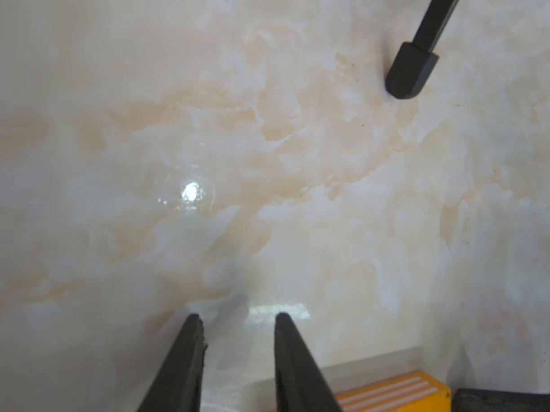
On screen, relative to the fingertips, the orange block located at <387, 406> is lower.
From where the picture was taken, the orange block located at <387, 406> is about 114 mm away.
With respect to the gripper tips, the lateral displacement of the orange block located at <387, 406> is 55 mm right.
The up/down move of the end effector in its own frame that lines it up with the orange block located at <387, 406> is 41 mm down.
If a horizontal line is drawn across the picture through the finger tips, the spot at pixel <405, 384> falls below it.
